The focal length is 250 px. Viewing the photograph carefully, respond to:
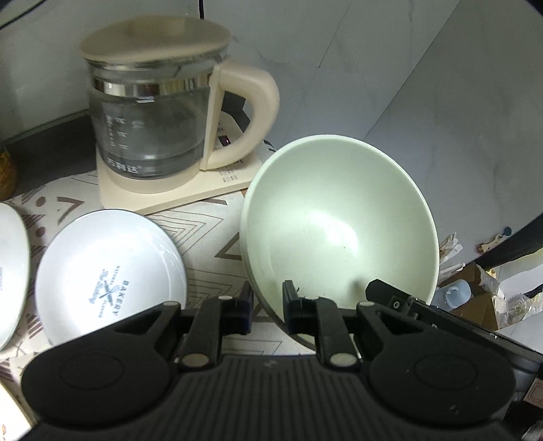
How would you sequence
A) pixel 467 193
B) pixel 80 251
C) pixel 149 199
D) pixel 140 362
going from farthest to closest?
pixel 467 193 → pixel 149 199 → pixel 80 251 → pixel 140 362

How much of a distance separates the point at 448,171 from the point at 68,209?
2.965 feet

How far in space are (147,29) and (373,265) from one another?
294 mm

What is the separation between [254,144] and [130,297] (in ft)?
0.697

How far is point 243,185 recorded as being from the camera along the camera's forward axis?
1.082 feet

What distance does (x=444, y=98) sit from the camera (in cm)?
54.8

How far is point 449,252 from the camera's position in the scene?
1.666 ft

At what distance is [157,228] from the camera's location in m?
0.249

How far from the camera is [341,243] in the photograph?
0.209 m

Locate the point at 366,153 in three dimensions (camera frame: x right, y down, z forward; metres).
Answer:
(0.072, -0.055, 0.175)

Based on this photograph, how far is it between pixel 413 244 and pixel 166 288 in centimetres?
24.1

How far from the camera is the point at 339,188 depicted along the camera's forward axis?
19.9cm

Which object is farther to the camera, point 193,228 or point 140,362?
point 193,228

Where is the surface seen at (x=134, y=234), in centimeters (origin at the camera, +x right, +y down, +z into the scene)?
(-14.9, 0.9, 24.9)

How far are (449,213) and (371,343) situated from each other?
0.801 metres

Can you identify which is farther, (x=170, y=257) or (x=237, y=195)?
(x=237, y=195)

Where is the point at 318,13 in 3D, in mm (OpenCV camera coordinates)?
(86, -386, 330)

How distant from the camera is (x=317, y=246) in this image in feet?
0.667

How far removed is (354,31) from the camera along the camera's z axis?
1.294 feet

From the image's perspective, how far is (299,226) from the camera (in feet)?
0.662

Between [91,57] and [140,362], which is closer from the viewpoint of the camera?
[140,362]

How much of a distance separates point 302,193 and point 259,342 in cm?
16.2

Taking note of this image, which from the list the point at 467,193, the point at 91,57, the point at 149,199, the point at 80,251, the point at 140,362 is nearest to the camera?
the point at 140,362
